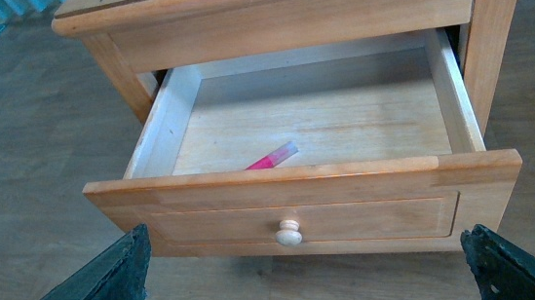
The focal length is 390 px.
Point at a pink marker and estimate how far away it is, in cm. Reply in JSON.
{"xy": [281, 154], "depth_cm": 46.3}
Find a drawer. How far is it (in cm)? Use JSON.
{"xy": [393, 171], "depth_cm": 28.9}
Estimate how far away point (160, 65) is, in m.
0.453
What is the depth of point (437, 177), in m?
0.288
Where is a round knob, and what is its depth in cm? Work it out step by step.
Location: (289, 237)
Endpoints: (288, 220), (288, 245)
Span in the image = 245 - 220 = 25 px
Physical span ≈ 2.2 cm
Depth = focal length * physical span / span in the image = 390 * 2.2 / 25 = 34.3 cm
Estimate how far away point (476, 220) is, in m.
0.326
